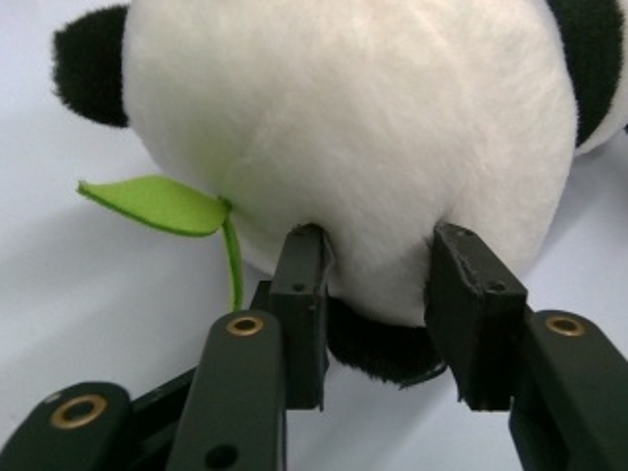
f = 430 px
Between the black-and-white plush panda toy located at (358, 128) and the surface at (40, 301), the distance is 116 millimetres.
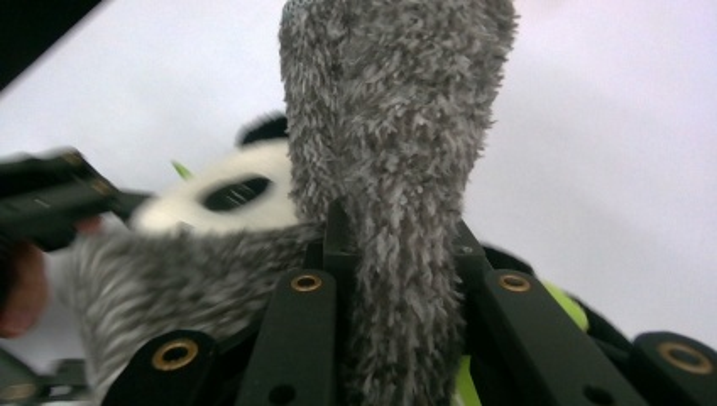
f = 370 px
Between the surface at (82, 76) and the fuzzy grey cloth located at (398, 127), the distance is 359 millimetres.
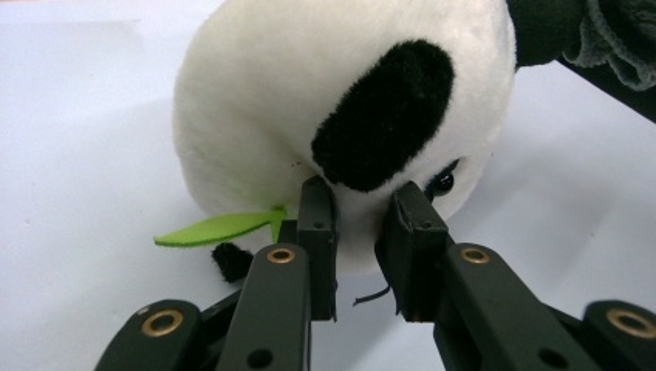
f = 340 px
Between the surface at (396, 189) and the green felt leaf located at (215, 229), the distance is 58 millimetres.
